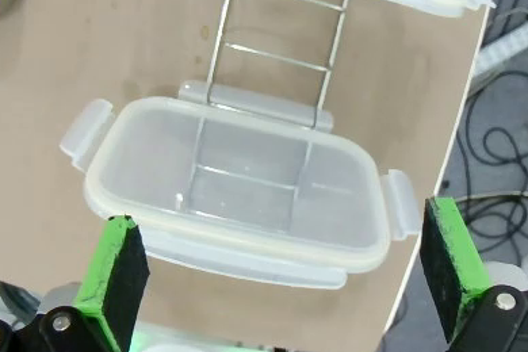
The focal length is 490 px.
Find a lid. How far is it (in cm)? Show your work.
Pixel: (205, 175)
Edge pixels: (98, 151), (386, 217)
Span in pixels = sqrt((386 - 98)^2 + (217 - 151)^2) = 295 px
True span ≈ 18.4 cm
Depth = focal length * true span / span in pixels = 490 * 18.4 / 295 = 30.6 cm
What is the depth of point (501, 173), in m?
1.422
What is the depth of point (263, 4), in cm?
38.1
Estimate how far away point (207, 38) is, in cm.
38.5
